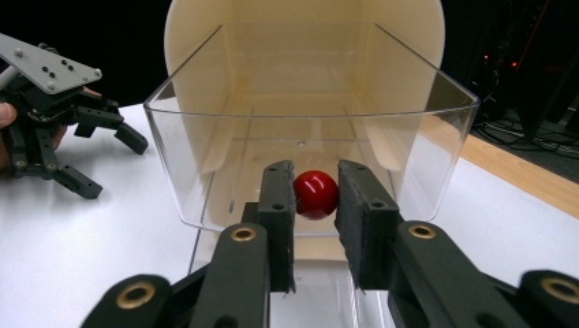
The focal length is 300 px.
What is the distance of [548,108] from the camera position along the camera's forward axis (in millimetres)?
1352

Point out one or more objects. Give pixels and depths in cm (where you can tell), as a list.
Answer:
- small red ball knob (316, 193): 10.3 cm
- drawer (307, 129)

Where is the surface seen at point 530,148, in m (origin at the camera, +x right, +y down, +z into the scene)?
(1.377, -0.088, 1.679)

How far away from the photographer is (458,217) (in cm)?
29.6

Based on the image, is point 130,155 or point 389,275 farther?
point 130,155

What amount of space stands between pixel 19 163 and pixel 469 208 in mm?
439

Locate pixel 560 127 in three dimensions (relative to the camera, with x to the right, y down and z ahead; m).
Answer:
(1.673, -0.221, 1.816)

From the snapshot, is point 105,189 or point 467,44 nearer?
point 105,189

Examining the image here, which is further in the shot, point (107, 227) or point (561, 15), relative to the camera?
point (561, 15)

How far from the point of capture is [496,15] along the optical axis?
5.103ft

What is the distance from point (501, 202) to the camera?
0.311m

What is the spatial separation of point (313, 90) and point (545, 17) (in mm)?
1987

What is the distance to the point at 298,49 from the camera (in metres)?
0.347

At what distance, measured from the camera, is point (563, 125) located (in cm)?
183.5

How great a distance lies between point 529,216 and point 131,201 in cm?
41.0

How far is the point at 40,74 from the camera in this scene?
0.881 ft

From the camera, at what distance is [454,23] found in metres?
1.573
